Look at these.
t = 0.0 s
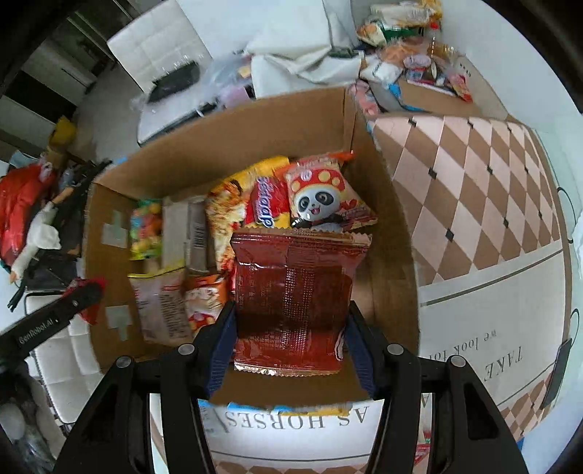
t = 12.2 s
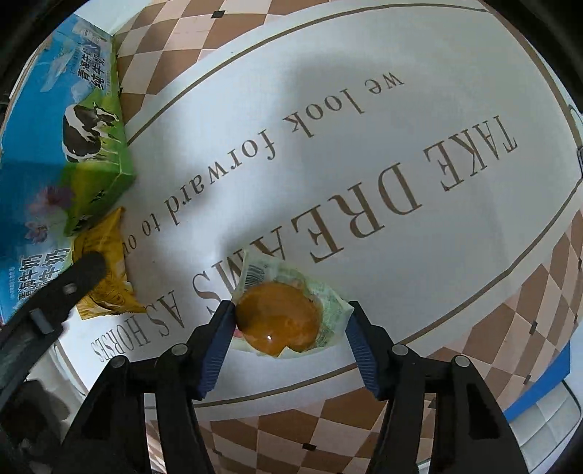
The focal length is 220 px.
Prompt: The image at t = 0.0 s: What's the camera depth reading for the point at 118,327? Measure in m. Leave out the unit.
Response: 0.225

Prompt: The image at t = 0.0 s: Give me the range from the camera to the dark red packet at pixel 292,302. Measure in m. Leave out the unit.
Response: 0.099

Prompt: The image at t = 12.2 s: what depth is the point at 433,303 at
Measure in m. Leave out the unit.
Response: 0.116

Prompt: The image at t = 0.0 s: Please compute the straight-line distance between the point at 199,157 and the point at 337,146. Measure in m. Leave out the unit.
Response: 0.163

